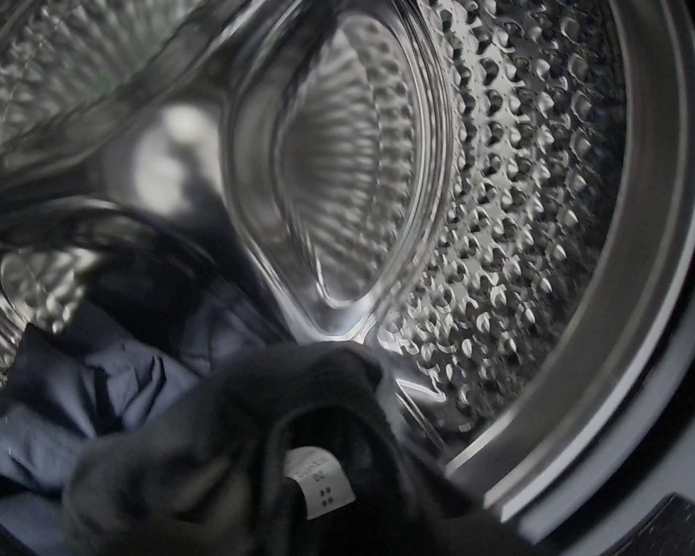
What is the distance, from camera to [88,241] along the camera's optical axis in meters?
0.15

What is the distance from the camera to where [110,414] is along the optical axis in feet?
0.35

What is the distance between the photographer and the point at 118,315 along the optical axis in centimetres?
18.5

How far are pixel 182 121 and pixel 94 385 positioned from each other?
0.19m

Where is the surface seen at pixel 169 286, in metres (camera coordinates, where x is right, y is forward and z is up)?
(-0.185, 0.230, -0.007)

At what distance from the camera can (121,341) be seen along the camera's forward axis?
0.490 feet

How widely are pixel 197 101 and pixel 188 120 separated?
14mm

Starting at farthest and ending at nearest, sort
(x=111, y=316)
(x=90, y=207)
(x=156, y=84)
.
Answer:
1. (x=111, y=316)
2. (x=90, y=207)
3. (x=156, y=84)

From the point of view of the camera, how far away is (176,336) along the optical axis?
0.735ft

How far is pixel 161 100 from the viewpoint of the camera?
4.82 inches

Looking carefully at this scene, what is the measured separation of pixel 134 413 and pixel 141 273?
5.62 inches

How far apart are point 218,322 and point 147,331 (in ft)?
0.25

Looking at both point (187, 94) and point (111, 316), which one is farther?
point (111, 316)

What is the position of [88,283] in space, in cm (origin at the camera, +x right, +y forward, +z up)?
(-24.5, 17.2, 0.0)

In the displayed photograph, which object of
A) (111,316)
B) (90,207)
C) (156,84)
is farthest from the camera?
(111,316)

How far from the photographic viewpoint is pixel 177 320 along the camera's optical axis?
233 millimetres

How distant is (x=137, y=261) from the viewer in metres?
0.20

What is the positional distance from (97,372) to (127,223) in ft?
0.39

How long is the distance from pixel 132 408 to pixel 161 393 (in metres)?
0.02

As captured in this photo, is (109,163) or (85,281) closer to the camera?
(109,163)

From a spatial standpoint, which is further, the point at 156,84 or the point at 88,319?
the point at 88,319

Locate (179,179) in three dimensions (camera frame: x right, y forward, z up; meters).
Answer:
(-0.123, 0.161, 0.076)

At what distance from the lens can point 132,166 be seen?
13.8cm
